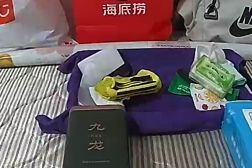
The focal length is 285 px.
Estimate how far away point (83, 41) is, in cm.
65.7
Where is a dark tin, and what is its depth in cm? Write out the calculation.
Location: (98, 153)
Opposite edges: (64, 156), (129, 151)
Span in the image = sqrt((129 - 64)^2 + (156 - 151)^2) = 65 px
True span: about 7.8 cm
Distance = focal length * true span / span in the image = 285 * 7.8 / 65 = 34.2 cm
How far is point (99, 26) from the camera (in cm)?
63.3
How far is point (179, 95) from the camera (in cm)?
51.0
